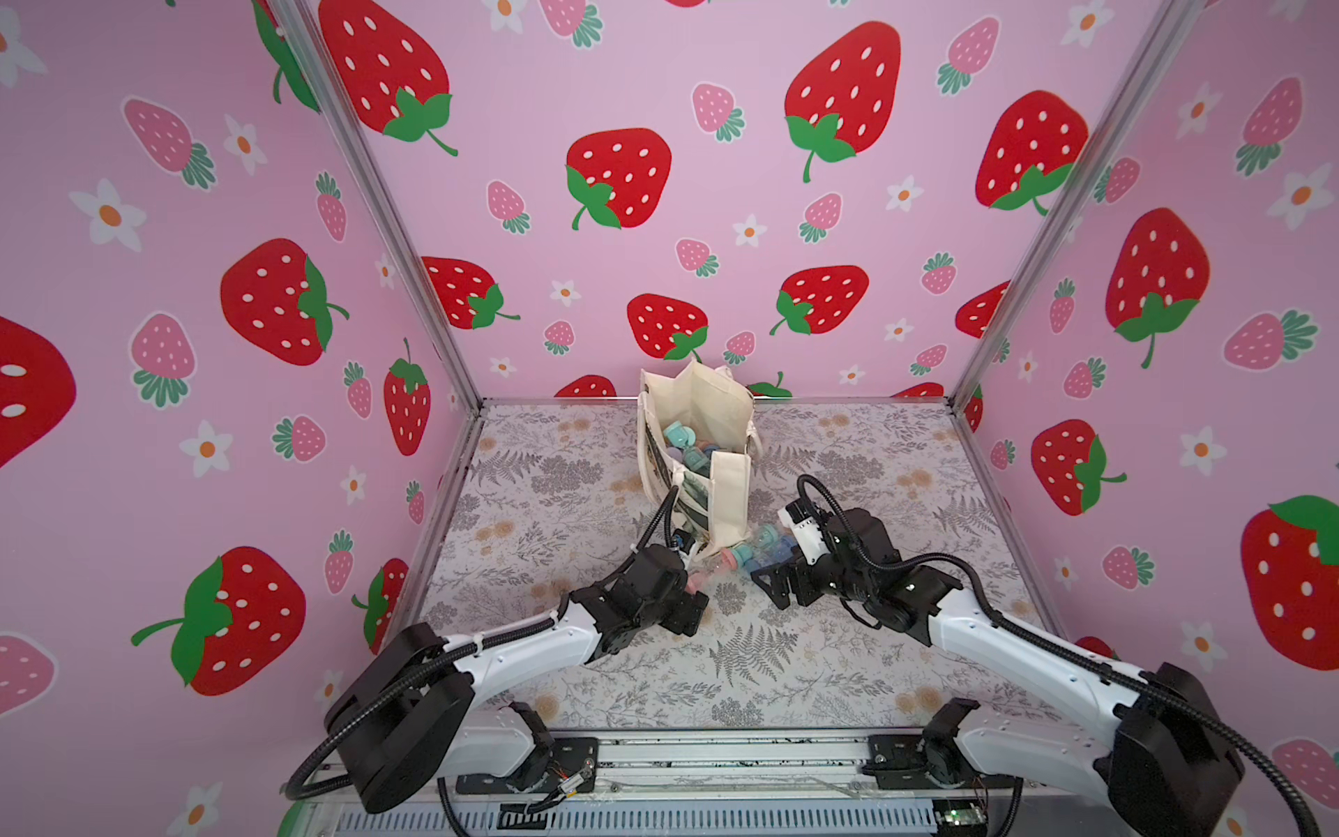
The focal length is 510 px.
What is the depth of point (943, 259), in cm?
100.1
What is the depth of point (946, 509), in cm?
104.1
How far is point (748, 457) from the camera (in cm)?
82.0
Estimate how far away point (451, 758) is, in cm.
50.1
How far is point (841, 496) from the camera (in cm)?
107.1
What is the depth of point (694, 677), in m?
0.838
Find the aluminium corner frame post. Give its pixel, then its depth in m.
(1082, 182), 0.854 m
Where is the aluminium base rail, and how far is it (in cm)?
(650, 785), 74.3 cm
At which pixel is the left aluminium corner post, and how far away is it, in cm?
(360, 151), 80.9 cm
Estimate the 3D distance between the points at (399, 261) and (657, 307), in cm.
49.3
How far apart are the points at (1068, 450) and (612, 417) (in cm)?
91.5
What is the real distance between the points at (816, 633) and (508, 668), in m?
0.570
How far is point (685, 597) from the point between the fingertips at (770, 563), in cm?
15.3
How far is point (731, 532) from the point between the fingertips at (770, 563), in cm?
17.1
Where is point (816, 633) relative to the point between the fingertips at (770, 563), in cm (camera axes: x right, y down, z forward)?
9.0, 13.5, 6.2
